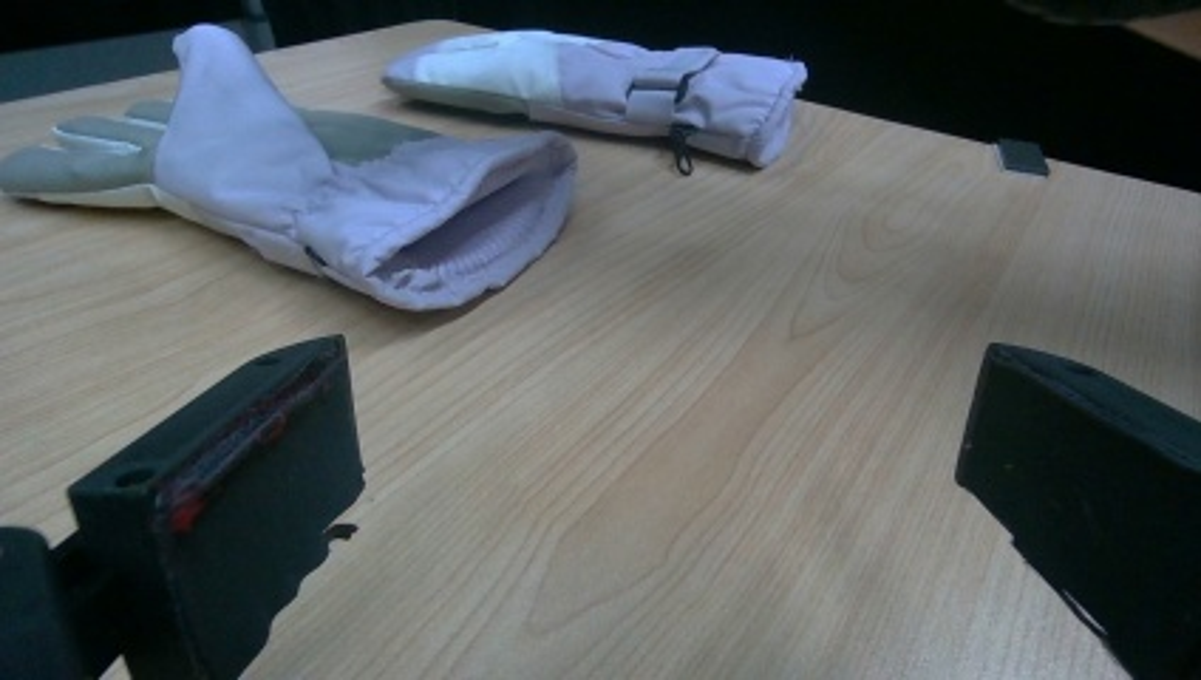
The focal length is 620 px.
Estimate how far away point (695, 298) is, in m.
0.226
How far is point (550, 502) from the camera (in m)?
0.154
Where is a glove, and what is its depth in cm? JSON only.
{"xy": [695, 94], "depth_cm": 31.4}
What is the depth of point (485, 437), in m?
0.170
